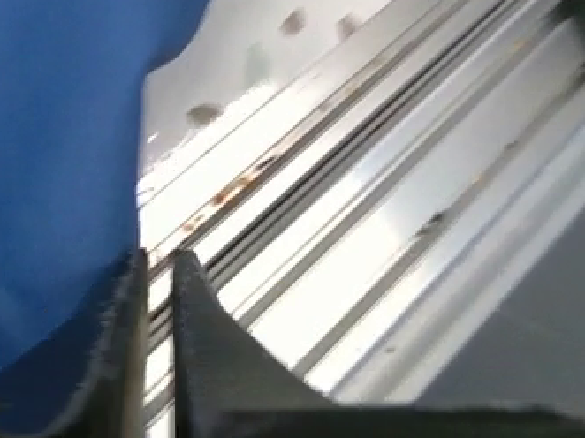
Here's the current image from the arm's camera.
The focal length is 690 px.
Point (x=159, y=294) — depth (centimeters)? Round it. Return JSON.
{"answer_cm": 24}

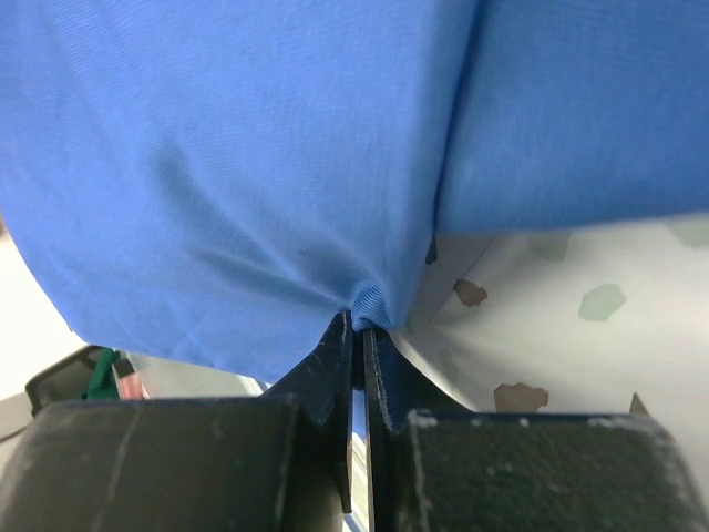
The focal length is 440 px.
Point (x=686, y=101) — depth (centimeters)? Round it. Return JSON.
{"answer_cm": 7}

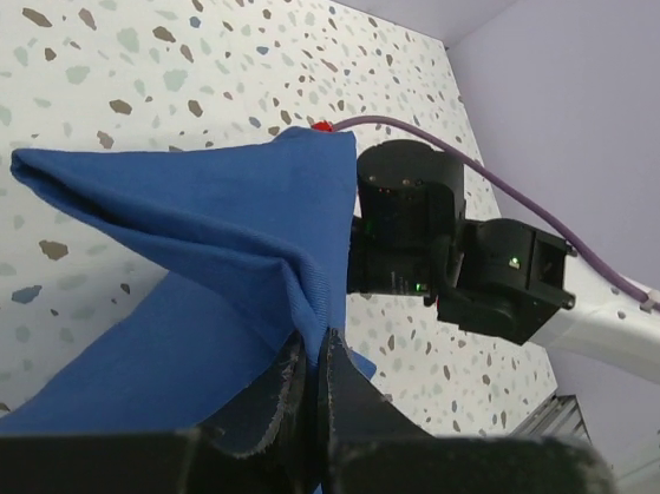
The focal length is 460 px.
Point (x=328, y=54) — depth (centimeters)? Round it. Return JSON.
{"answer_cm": 65}

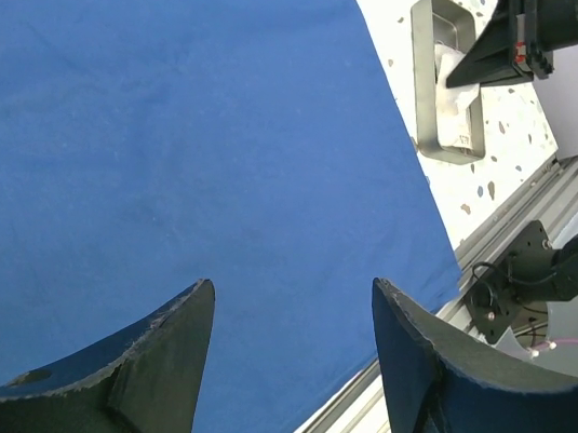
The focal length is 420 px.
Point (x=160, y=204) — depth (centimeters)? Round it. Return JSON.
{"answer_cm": 31}

